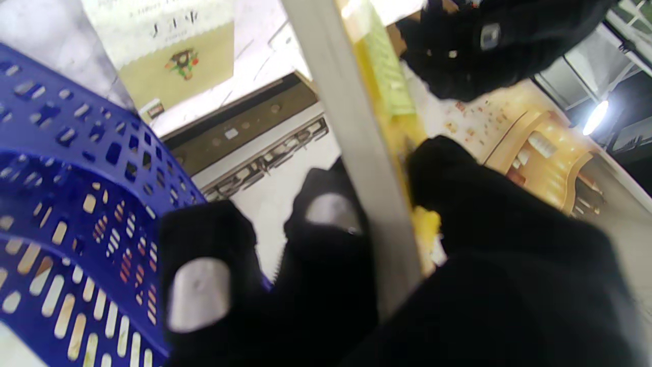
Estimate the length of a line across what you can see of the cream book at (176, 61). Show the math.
Real size ~ 14.3 cm
Endpoints: (111, 61), (233, 61)
Size in the image = 233 - 111 = 122 px
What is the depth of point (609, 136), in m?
2.174
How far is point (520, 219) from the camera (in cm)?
6.4
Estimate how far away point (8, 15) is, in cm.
18.8
